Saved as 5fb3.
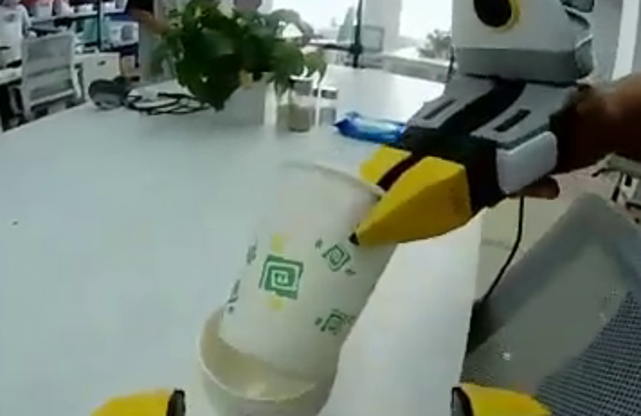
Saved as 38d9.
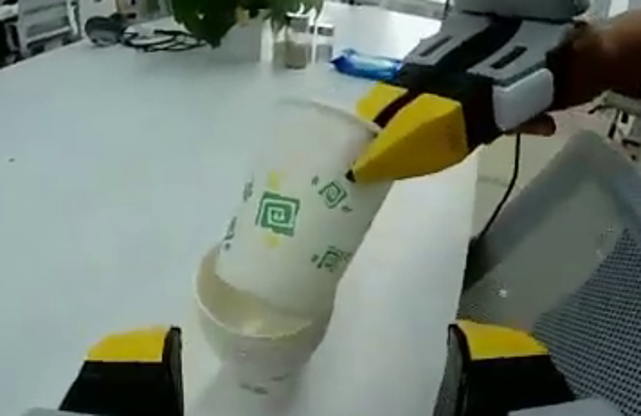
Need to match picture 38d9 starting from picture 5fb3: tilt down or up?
down
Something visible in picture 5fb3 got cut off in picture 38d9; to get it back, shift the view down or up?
up
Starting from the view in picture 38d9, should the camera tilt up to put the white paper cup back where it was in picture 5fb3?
yes
